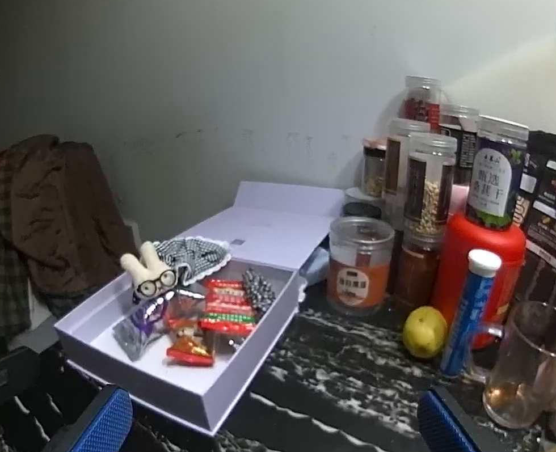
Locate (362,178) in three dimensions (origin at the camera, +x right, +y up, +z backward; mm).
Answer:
(143, 83, -582)

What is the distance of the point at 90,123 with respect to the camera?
0.981m

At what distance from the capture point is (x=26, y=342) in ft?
2.202

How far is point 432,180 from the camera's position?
14.87 inches

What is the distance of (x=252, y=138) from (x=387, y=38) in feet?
1.110

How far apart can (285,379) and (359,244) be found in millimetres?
178

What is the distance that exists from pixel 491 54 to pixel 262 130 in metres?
0.455

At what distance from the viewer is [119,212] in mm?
1047

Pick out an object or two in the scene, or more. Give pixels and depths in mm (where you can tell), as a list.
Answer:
- open white box (237,385): 313 mm
- lemon (424,332): 343 mm
- black-and-white patterned roll (260,289): 402 mm
- checked cloth (192,252): 440 mm
- glass mug (532,363)
- blue tube (472,312): 295 mm

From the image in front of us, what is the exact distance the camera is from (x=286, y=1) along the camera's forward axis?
1.868 ft

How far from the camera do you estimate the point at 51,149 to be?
0.810 metres

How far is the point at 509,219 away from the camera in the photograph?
12.60 inches

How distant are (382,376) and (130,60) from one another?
92.7 centimetres

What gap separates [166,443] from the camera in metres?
0.262

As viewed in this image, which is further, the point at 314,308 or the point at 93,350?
the point at 314,308

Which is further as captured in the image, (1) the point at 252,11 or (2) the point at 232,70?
(2) the point at 232,70

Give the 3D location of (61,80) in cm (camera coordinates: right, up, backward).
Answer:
(-75.7, 55.5, -100.1)

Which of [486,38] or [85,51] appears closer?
[486,38]
